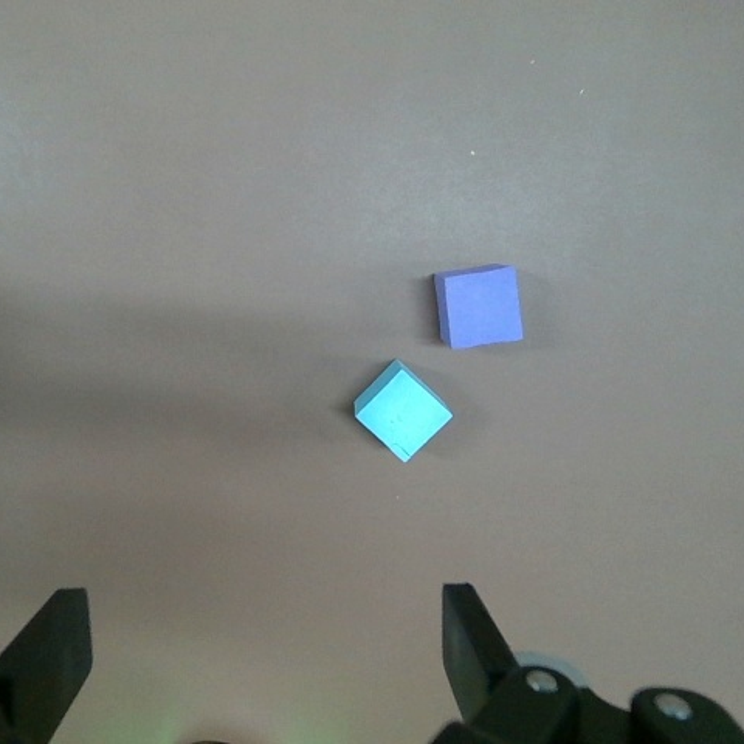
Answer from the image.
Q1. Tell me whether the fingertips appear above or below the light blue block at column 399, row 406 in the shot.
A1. In the shot, the fingertips are below the light blue block at column 399, row 406.

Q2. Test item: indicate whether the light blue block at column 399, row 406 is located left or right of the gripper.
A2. The light blue block at column 399, row 406 lies to the gripper's right.

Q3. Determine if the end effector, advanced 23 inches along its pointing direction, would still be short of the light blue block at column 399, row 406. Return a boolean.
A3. false

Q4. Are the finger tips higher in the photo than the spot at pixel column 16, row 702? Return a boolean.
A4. True.

